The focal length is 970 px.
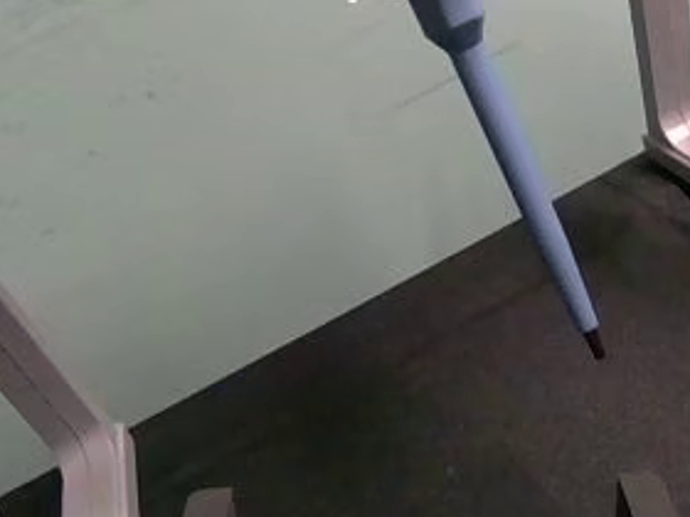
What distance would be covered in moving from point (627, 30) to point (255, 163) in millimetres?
317

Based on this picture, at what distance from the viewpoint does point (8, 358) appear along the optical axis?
0.375 metres

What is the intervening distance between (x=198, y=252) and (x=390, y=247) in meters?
0.156

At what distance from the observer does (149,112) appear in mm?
690

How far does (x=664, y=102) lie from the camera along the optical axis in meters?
0.410

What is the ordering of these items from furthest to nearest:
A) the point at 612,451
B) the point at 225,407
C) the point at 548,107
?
1. the point at 548,107
2. the point at 225,407
3. the point at 612,451

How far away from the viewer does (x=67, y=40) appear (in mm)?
652

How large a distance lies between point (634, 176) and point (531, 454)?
157mm

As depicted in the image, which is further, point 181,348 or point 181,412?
point 181,348

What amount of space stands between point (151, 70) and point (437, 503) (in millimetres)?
442

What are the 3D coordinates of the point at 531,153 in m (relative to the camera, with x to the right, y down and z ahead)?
(0.048, -0.027, 0.248)

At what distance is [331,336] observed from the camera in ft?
1.416

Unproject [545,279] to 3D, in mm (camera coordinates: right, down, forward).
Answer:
(82, 8, 398)

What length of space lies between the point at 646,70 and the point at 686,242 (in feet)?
0.251

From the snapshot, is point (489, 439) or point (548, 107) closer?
point (489, 439)

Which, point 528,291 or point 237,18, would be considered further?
point 237,18

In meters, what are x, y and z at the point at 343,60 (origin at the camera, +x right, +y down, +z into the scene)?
(-0.001, -0.148, 0.713)

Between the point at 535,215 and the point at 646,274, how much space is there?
0.139 meters

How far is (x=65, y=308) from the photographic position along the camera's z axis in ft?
2.416

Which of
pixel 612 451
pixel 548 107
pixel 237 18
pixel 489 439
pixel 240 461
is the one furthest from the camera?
pixel 548 107

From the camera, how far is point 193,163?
0.716 metres

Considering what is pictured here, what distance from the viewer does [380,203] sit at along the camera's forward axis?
777mm

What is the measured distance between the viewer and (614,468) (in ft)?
1.001
